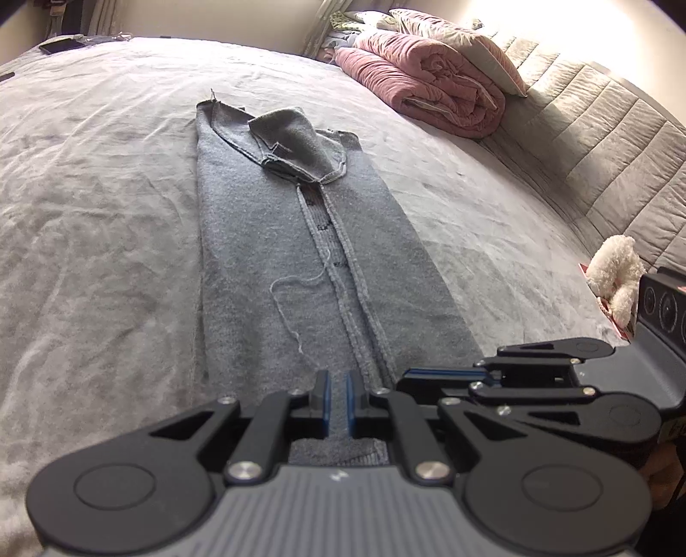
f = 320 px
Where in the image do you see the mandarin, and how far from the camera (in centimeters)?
I can't spot any mandarin.

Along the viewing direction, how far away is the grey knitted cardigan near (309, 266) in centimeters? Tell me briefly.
Looks like 24.9 cm.

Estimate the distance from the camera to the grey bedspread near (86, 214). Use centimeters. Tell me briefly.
That's 20.0 cm.

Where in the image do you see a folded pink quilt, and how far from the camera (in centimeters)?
(429, 99), 90.6 cm

